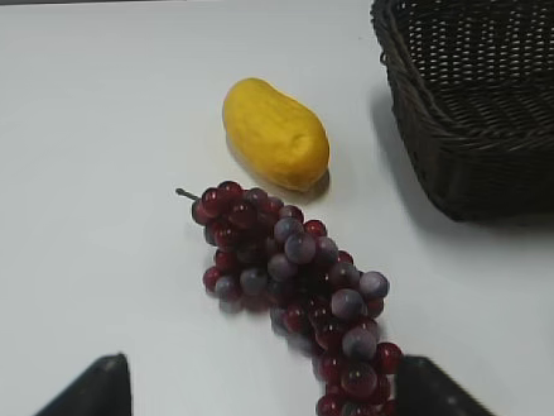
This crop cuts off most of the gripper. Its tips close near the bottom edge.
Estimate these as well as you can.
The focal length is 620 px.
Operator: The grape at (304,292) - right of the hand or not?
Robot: yes
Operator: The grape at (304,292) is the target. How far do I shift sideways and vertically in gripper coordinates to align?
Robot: Right 3.2 cm; down 10.0 cm.
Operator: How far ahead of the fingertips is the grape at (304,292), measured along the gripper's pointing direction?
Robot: Approximately 24.5 cm.
